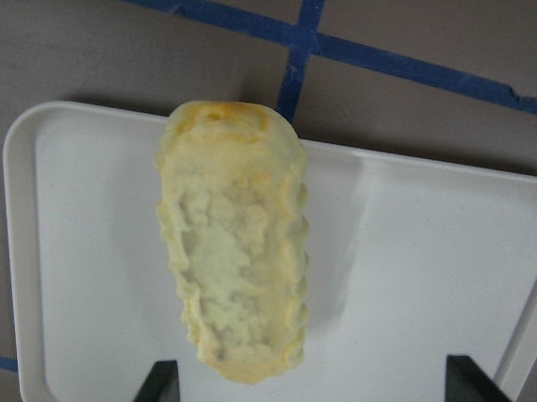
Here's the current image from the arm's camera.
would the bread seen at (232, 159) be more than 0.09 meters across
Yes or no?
no
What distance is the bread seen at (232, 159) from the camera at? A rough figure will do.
I'd estimate 0.17 meters.
